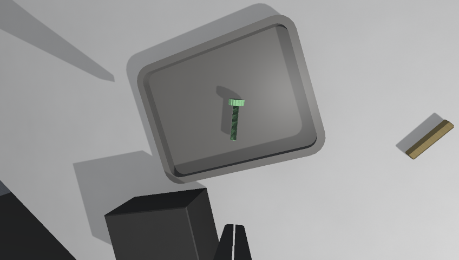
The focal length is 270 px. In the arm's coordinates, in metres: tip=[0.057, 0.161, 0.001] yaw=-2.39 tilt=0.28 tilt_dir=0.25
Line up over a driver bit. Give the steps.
Driver bit: pixel (430, 139)
Where the gripper would land: (263, 174)
Gap right in the image ~ 0.106 m
Gap up in the image ~ 0.040 m
Image right, in the arm's axes = (cos(yaw), sin(yaw)) = (cos(-2.39), sin(-2.39)) = (-0.731, -0.683)
Image up, in the arm's axes = (-sin(yaw), cos(yaw)) = (0.683, -0.731)
Move = gap right * image right + gap up * image up = 0.106 * (-0.731, -0.683) + 0.040 * (0.683, -0.731) = (-0.050, -0.102) m
New position = tip + move = (0.057, 0.161) + (-0.050, -0.102) = (0.007, 0.059) m
Distance to move = sqrt((-0.050)**2 + (-0.102)**2) = 0.114 m
Lined up before the move (within 0.02 m)? 0.114 >= 0.02, so no
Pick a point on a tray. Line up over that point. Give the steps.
Tray: pixel (204, 112)
Where the gripper would land: (263, 174)
Gap right in the image ~ -0.051 m
Gap up in the image ~ 0.046 m
Image right, in the arm's axes = (cos(yaw), sin(yaw)) = (cos(-2.39), sin(-2.39)) = (-0.731, -0.683)
Image up, in the arm's axes = (-sin(yaw), cos(yaw)) = (0.683, -0.731)
Move = gap right * image right + gap up * image up = -0.051 * (-0.731, -0.683) + 0.046 * (0.683, -0.731) = (0.069, 0.001) m
New position = tip + move = (0.057, 0.161) + (0.069, 0.001) = (0.126, 0.162) m
Distance to move = sqrt(0.069**2 + 0.001**2) = 0.069 m
Lined up before the move (within 0.02 m)? 0.069 >= 0.02, so no
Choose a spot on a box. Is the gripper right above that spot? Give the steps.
Box: pixel (164, 227)
Where the gripper would land: (263, 174)
Gap right in the image ~ -0.066 m
Gap up in the image ~ -0.037 m
Image right, in the arm's axes = (cos(yaw), sin(yaw)) = (cos(-2.39), sin(-2.39)) = (-0.731, -0.683)
Image up, in the arm's axes = (-sin(yaw), cos(yaw)) = (0.683, -0.731)
Move = gap right * image right + gap up * image up = -0.066 * (-0.731, -0.683) + (-0.037) * (0.683, -0.731) = (0.023, 0.072) m
New position = tip + move = (0.057, 0.161) + (0.023, 0.072) = (0.080, 0.233) m
Distance to move = sqrt(0.023**2 + 0.072**2) = 0.076 m
Lined up (within 0.02 m)? 0.076 >= 0.02, so no
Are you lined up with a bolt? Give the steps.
Bolt: pixel (235, 116)
Where the gripper would land: (263, 174)
Gap right in the image ~ -0.024 m
Gap up in the image ~ 0.046 m
Image right, in the arm's axes = (cos(yaw), sin(yaw)) = (cos(-2.39), sin(-2.39)) = (-0.731, -0.683)
Image up, in the arm's axes = (-sin(yaw), cos(yaw)) = (0.683, -0.731)
Move = gap right * image right + gap up * image up = -0.024 * (-0.731, -0.683) + 0.046 * (0.683, -0.731) = (0.049, -0.017) m
New position = tip + move = (0.057, 0.161) + (0.049, -0.017) = (0.106, 0.144) m
Distance to move = sqrt(0.049**2 + (-0.017)**2) = 0.052 m
Lined up (within 0.02 m)? 0.052 >= 0.02, so no
